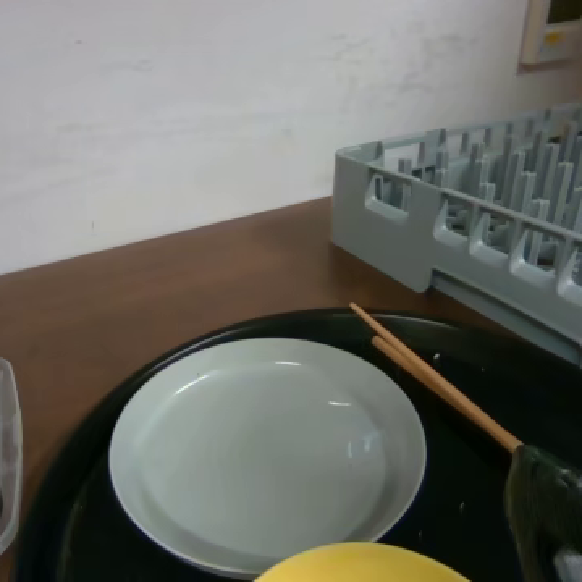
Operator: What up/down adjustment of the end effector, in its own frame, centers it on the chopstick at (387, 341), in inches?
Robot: Go 5.5 inches down.
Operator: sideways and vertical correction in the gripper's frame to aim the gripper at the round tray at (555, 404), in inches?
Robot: Move 7.9 inches right and 5.9 inches down.
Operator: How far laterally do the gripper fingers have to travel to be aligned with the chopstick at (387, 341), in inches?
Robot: For the chopstick at (387, 341): 3.9 inches right.
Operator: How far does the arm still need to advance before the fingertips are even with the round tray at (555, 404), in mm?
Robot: About 210 millimeters along the axis.
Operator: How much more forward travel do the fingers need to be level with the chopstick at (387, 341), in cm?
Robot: 27.4 centimeters ahead.
